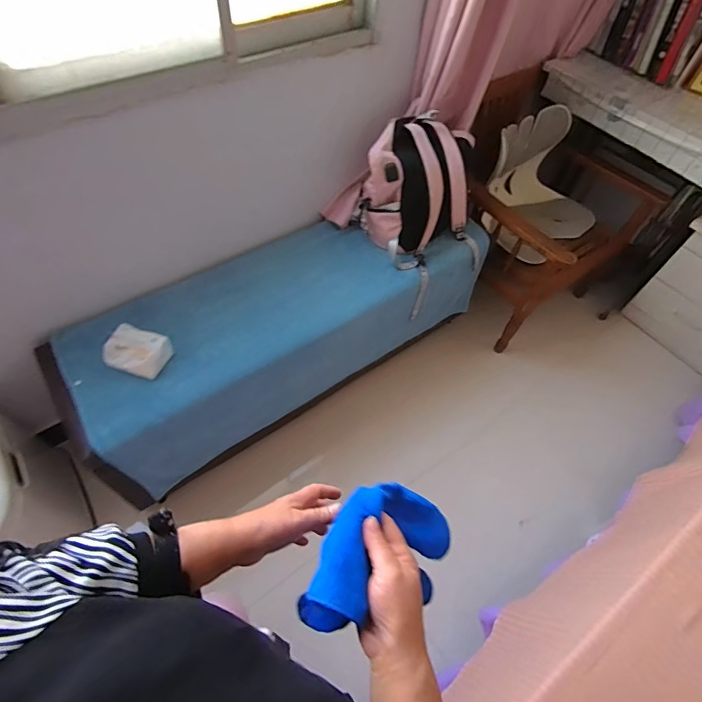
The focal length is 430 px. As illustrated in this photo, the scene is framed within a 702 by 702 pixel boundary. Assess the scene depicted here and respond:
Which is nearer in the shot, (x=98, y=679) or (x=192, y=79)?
(x=98, y=679)

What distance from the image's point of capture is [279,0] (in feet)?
3.28

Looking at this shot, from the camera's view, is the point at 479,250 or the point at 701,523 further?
the point at 479,250

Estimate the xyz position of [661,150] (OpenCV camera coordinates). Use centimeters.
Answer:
(108.4, -69.9, 155.7)

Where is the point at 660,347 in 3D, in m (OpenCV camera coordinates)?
(1.388, -0.012, 1.971)

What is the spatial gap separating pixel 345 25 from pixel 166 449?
1.23 m

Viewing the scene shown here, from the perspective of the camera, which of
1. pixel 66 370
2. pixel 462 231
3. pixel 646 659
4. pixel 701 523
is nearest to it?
pixel 646 659

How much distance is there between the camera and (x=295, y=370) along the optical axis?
4.219ft

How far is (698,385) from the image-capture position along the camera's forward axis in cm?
187.4

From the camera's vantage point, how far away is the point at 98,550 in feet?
1.17

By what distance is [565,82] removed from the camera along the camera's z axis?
167.2cm

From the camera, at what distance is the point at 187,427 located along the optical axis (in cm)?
113.1

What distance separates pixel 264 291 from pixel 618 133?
141.7 cm

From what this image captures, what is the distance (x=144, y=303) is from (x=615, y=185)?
1877 mm

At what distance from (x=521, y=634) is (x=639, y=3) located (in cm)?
209.7

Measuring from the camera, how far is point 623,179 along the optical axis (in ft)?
5.91

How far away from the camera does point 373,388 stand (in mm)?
1759

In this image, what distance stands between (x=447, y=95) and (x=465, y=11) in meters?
0.23

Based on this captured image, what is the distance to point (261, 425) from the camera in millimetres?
1369

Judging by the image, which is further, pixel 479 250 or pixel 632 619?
pixel 479 250

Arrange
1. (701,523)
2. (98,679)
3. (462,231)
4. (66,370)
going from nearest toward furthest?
(98,679) → (701,523) → (66,370) → (462,231)

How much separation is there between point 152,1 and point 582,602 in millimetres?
1640

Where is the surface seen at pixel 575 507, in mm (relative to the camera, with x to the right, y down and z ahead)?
(1128, 795, 2177)
